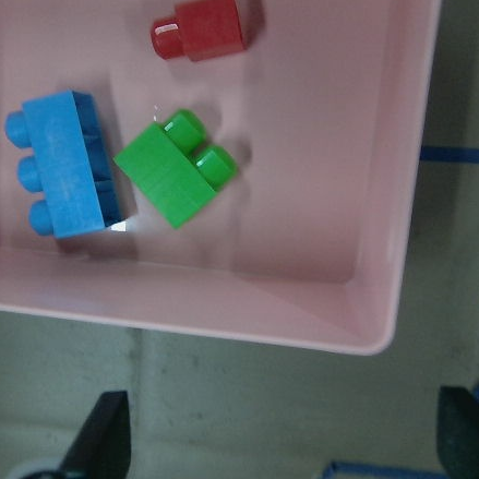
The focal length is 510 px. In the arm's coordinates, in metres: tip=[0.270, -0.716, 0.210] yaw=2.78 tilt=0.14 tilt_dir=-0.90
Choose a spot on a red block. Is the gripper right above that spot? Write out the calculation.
Red block: at (203, 31)
Where the gripper would land: (294, 295)
Offset right in the picture ≈ -0.052 m
Offset up in the picture ≈ 0.169 m
Picture right, in the arm's axes = (cos(yaw), sin(yaw)) = (cos(2.78), sin(2.78)) = (-0.935, 0.354)
Picture up, in the arm's axes = (-sin(yaw), cos(yaw)) = (-0.354, -0.935)
Move = offset right * picture right + offset up * picture up = -0.052 * (-0.935, 0.354) + 0.169 * (-0.354, -0.935) = (-0.011, -0.176) m
Goal = tip + move = (0.270, -0.716) + (-0.011, -0.176) = (0.259, -0.892) m
Distance to move = sqrt((-0.011)^2 + (-0.176)^2) = 0.176 m
Lined up (within 0.02 m)? 0.176 >= 0.02, so no
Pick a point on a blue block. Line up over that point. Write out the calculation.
Blue block: at (68, 168)
Where the gripper would land: (294, 295)
Offset right in the picture ≈ -0.148 m
Offset up in the picture ≈ 0.087 m
Picture right, in the arm's axes = (cos(yaw), sin(yaw)) = (cos(2.78), sin(2.78)) = (-0.935, 0.354)
Picture up, in the arm's axes = (-sin(yaw), cos(yaw)) = (-0.354, -0.935)
Move = offset right * picture right + offset up * picture up = -0.148 * (-0.935, 0.354) + 0.087 * (-0.354, -0.935) = (0.108, -0.134) m
Goal = tip + move = (0.270, -0.716) + (0.108, -0.134) = (0.378, -0.850) m
Distance to move = sqrt(0.108^2 + (-0.134)^2) = 0.172 m
Lined up before the move (within 0.02 m)? 0.172 >= 0.02, so no
